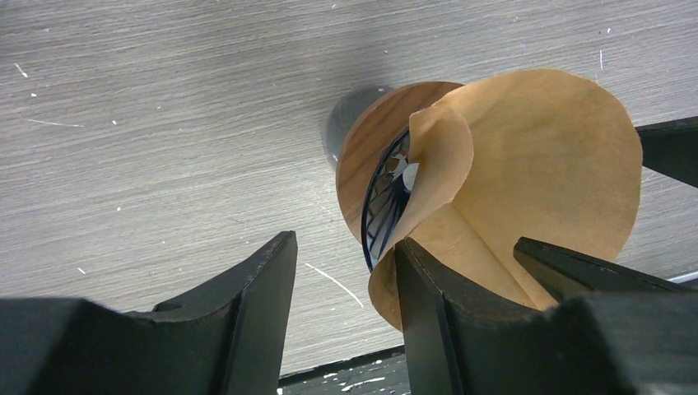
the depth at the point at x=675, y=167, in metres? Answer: around 0.134 metres
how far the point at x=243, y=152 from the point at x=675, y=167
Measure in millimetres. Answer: around 274 millimetres
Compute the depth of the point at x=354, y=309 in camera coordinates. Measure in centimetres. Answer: around 37.2 centimetres
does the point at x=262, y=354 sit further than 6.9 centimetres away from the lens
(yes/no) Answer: yes
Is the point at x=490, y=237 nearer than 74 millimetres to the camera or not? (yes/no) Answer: no
